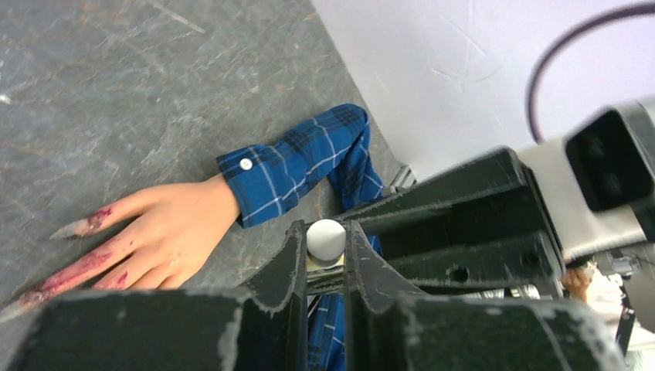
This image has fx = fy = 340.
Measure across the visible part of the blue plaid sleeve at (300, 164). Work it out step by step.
Real size ≈ 8.3 cm
Endpoints: (286, 132), (311, 189)
Apparent size = √((311 - 286)² + (189 - 132)²) = 62 px
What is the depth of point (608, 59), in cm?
57.1
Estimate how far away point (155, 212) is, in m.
0.283
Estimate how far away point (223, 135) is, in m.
0.407
